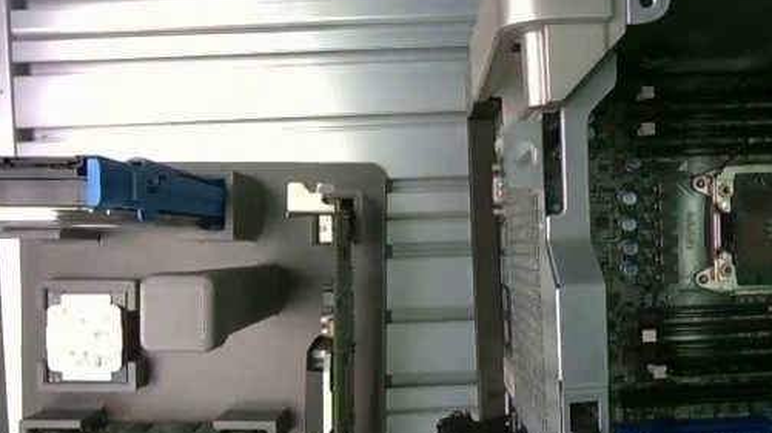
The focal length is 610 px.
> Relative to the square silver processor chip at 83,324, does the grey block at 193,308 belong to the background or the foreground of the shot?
The foreground.
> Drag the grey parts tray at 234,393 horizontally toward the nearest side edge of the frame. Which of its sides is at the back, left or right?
Right.
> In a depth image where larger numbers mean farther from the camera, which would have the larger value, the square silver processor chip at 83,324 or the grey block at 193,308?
The square silver processor chip.
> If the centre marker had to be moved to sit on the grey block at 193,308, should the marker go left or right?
Left.
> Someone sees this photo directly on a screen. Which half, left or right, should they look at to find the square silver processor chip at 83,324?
Left.
